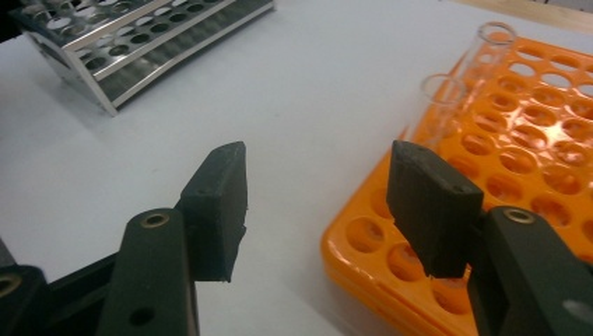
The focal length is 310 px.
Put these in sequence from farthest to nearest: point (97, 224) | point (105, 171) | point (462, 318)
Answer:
point (105, 171)
point (97, 224)
point (462, 318)

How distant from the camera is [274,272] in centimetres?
19.0

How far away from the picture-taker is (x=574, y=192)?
15.8 cm

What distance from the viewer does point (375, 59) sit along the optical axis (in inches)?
12.43

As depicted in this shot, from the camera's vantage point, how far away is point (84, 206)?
0.228 meters

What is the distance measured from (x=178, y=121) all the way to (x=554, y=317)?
0.928ft

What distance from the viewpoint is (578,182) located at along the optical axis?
0.524ft

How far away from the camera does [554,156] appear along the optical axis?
0.170 metres

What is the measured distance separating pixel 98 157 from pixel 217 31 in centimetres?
18.5

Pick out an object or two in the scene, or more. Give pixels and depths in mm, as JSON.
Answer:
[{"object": "orange rack", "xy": [518, 140], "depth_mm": 180}]

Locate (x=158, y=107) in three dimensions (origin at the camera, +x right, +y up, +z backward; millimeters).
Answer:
(-132, 59, -292)

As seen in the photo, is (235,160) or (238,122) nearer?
(235,160)

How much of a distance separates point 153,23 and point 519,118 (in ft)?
1.058

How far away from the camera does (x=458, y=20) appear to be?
35.1 centimetres

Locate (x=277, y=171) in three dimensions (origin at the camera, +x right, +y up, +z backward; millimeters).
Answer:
(-14, -3, -237)

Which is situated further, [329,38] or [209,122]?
[329,38]

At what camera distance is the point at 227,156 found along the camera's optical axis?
0.095 meters

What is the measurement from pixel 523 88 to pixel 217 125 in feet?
0.774
